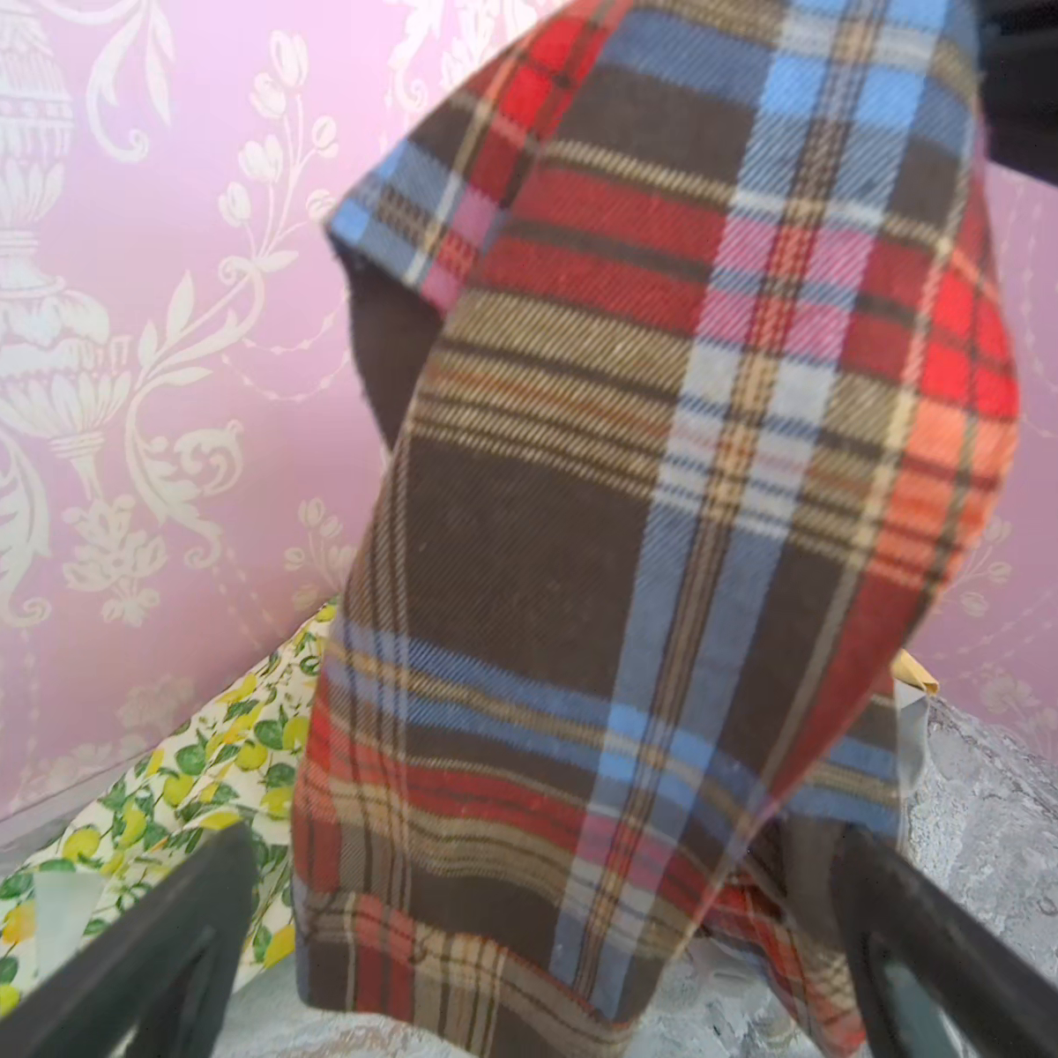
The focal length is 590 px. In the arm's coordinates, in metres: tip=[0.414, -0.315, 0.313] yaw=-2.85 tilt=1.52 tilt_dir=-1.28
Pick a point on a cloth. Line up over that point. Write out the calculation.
Cloth: pixel (216, 777)
Going straight down, the gripper lands: below the picture
Offset right in the picture ~ -0.167 m
Offset up in the picture ~ 0.183 m
Picture right, in the arm's axes = (cos(yaw), sin(yaw)) = (cos(-2.85), sin(-2.85)) = (-0.958, -0.287)
Picture up, in the arm's axes = (-sin(yaw), cos(yaw)) = (0.287, -0.958)
Move = offset right * picture right + offset up * picture up = -0.167 * (-0.958, -0.287) + 0.183 * (0.287, -0.958) = (0.213, -0.127) m
Target = tip + move = (0.414, -0.315) + (0.213, -0.127) = (0.627, -0.442) m
Length of the move = sqrt(0.213**2 + (-0.127)**2) = 0.248 m
Already lined up (within 0.02 m)? 0.248 >= 0.02, so no
